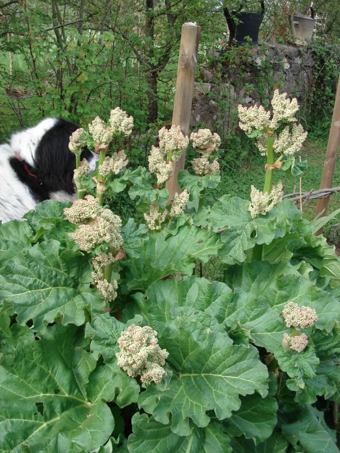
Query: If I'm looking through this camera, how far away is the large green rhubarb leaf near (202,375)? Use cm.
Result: 192 centimeters.
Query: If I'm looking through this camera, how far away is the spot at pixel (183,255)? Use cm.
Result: 219 centimeters.
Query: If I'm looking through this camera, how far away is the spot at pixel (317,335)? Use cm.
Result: 206 centimeters.
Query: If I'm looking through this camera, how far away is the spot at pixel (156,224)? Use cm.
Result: 225 centimeters.
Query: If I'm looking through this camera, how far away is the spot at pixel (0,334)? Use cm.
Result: 202 centimeters.
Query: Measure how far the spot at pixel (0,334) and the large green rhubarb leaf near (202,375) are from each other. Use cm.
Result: 61 centimeters.
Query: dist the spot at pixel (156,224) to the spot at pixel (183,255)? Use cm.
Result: 14 centimeters.
